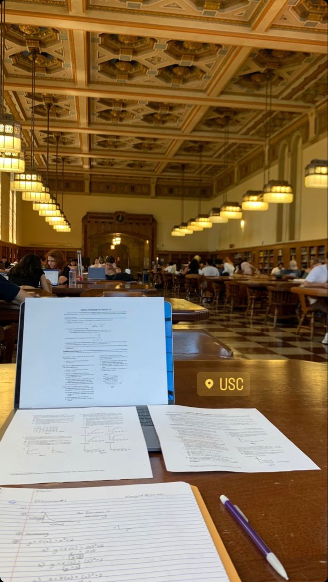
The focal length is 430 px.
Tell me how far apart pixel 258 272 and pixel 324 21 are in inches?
254

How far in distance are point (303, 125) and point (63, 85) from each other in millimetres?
5490

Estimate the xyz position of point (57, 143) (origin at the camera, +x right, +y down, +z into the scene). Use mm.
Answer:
(-2848, -3969, 11523)

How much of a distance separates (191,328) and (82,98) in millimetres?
7941

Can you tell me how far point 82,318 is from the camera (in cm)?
81

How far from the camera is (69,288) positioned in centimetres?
400

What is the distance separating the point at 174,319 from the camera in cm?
258

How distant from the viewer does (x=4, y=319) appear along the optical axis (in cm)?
316

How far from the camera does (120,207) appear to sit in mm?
6668

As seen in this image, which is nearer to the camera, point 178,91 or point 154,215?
point 178,91

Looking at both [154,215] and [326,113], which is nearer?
[326,113]

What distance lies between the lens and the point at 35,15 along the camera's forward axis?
5.44 meters

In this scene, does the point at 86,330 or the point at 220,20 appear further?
the point at 220,20

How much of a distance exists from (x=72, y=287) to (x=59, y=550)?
3816 mm

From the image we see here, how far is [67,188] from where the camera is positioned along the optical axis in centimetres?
675

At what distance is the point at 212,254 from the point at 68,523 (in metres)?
17.2

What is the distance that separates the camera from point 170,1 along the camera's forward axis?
5.38m

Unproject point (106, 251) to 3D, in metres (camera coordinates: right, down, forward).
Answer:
(-0.79, -0.54, 5.88)

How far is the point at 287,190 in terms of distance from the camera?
290 inches

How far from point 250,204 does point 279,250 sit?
336cm

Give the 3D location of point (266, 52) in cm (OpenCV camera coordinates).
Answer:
(169, -396, 710)

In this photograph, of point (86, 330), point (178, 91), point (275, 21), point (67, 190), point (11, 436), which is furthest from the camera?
point (178, 91)

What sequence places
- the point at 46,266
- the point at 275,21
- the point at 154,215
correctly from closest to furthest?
the point at 46,266 < the point at 275,21 < the point at 154,215
